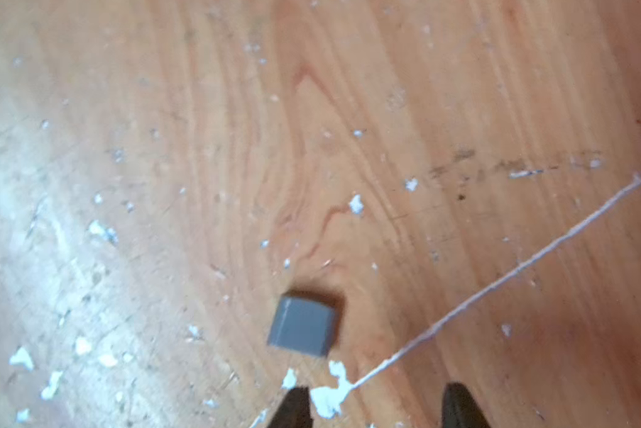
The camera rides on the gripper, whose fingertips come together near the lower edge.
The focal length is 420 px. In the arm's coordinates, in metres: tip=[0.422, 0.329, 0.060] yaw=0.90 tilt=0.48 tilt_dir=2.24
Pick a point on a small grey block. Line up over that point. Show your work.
Small grey block: at (304, 321)
Going straight down, the gripper lands at: (366, 339)
Error right in the picture ≈ -0.020 m
Error up in the picture ≈ 0.007 m
Picture right, in the arm's axes = (cos(yaw), sin(yaw)) = (cos(0.90), sin(0.90)) = (0.622, 0.783)
Picture up, in the arm's axes = (-sin(yaw), cos(yaw)) = (-0.783, 0.622)
Move = error right × picture right + error up × picture up = -0.020 × (0.622, 0.783) + 0.007 × (-0.783, 0.622) = (-0.018, -0.011) m
New position = tip + move = (0.422, 0.329) + (-0.018, -0.011) = (0.404, 0.318) m
Distance to move = √((-0.018)² + (-0.011)²) = 0.021 m
Lined up already (within 0.02 m)? 0.021 ≥ 0.02, so no
